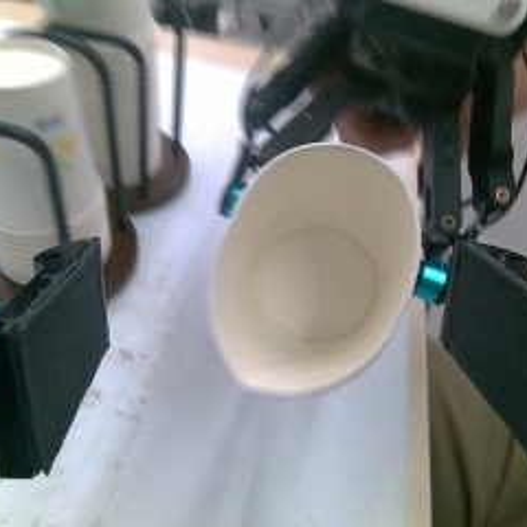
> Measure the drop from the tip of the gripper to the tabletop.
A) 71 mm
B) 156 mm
B) 156 mm
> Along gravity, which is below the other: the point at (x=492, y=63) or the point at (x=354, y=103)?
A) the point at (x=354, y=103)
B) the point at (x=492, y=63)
A) the point at (x=354, y=103)
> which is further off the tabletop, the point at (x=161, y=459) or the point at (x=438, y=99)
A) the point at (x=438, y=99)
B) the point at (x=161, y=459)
A) the point at (x=438, y=99)
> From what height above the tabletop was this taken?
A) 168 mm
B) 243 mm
B) 243 mm
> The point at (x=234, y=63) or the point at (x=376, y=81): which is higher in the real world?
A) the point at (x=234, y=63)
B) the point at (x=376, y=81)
B) the point at (x=376, y=81)
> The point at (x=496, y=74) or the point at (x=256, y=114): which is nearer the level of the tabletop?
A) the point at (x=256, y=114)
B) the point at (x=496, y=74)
A) the point at (x=256, y=114)
